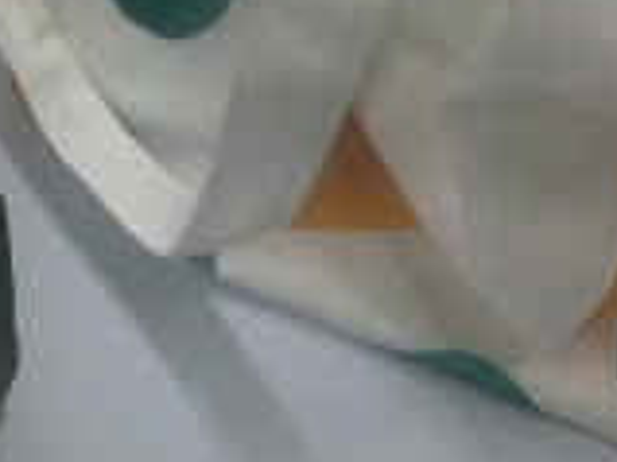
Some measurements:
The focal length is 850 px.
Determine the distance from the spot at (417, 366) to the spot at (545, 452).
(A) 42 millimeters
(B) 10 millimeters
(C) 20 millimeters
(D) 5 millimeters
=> A
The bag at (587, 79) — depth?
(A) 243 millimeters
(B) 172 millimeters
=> B
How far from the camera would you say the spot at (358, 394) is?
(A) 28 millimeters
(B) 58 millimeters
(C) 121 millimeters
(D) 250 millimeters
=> D
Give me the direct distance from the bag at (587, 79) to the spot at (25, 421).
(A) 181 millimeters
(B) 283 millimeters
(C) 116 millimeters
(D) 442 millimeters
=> A
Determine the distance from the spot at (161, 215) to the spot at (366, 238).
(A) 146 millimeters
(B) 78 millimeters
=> B
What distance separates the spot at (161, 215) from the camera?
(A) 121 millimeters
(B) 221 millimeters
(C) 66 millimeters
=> B
